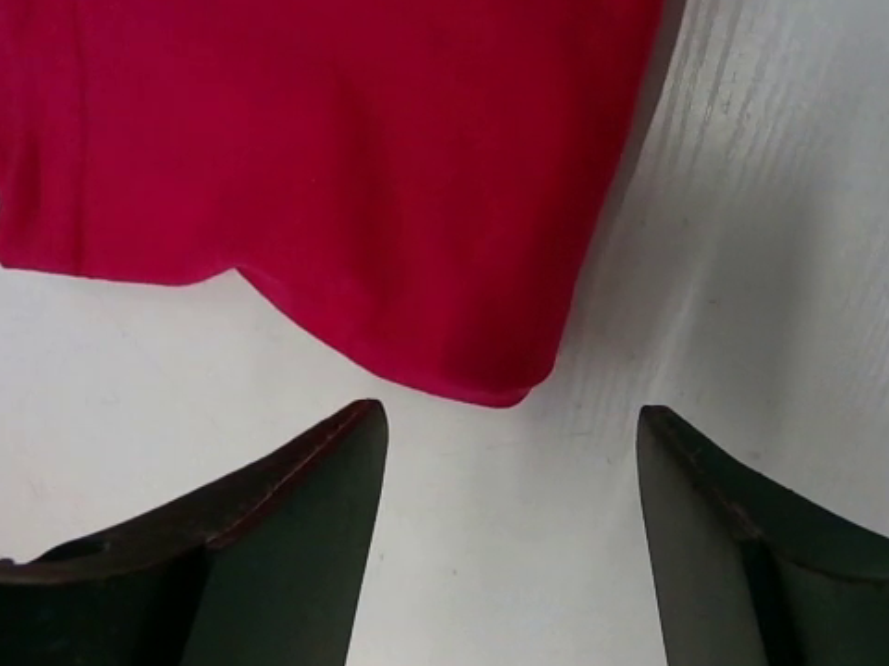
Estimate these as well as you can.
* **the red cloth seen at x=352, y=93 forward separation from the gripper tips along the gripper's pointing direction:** 7.0 cm
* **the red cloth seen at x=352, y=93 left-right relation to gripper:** left
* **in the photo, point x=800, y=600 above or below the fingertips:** below
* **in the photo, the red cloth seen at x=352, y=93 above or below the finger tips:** above
